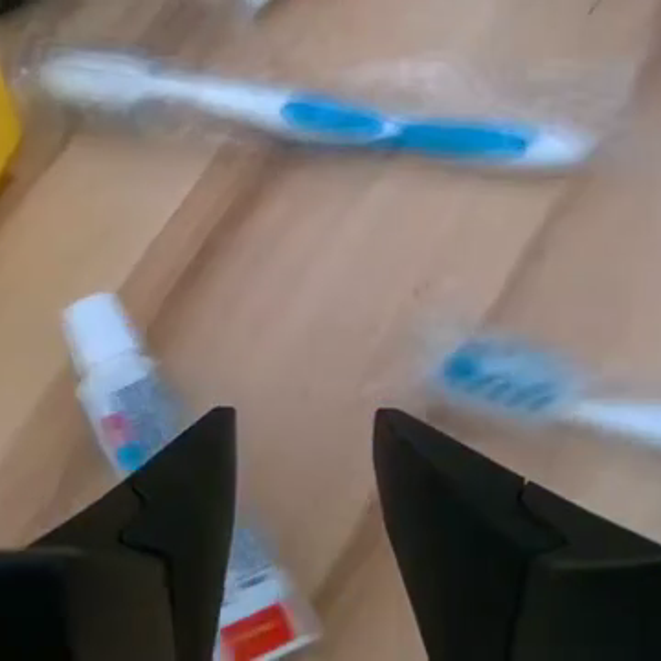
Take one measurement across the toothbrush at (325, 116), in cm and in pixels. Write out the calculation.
Physical size ≈ 16.1 cm
Opposite edges: (40, 70), (582, 159)
Size in pixels = √((582 − 40)² + (159 − 70)²) = 549 px
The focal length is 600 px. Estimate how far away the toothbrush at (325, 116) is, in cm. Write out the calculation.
Depth = focal length × physical size / size in pixels = 600 × 16.1 / 549 = 17.6 cm
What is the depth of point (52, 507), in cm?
16.5
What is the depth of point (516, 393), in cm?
16.0
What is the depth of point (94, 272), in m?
0.177
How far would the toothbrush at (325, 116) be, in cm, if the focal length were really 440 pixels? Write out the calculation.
Depth = focal length × physical size / size in pixels = 440 × 16.1 / 549 = 12.9 cm
